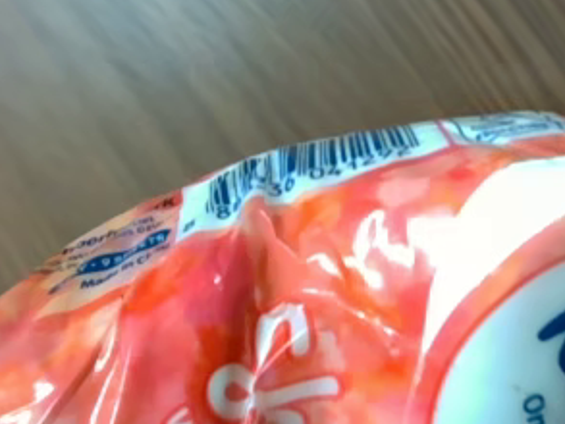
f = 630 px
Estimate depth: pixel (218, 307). Approximately 6.2 cm.
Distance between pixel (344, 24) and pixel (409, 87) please My estimate is 1.4 cm.
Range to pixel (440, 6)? I'd say 8.2 cm.
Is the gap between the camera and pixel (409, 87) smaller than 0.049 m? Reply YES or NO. NO
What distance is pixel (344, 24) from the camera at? Its depth is about 9.0 cm.
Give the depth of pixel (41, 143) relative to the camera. The camera is 13.7 cm from pixel (41, 143).
